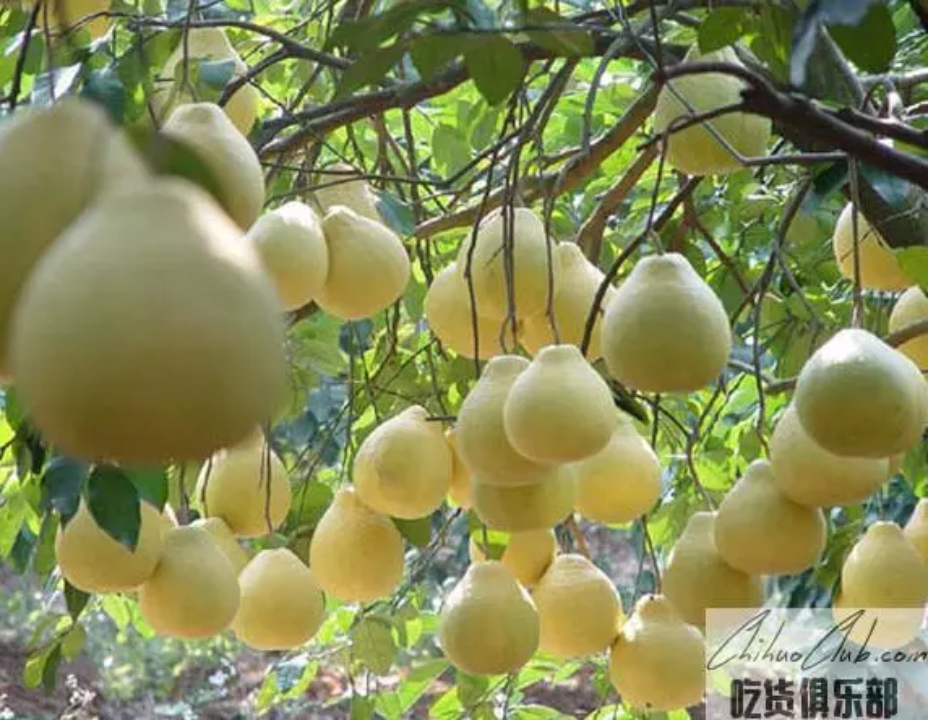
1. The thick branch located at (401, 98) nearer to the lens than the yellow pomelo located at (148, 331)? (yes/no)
no
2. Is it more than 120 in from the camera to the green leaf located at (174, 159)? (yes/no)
no
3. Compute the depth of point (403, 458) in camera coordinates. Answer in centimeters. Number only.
278.3
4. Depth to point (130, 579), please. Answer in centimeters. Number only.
274.1
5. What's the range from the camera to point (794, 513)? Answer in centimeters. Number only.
249.8
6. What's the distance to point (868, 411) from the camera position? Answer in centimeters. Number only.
225.5
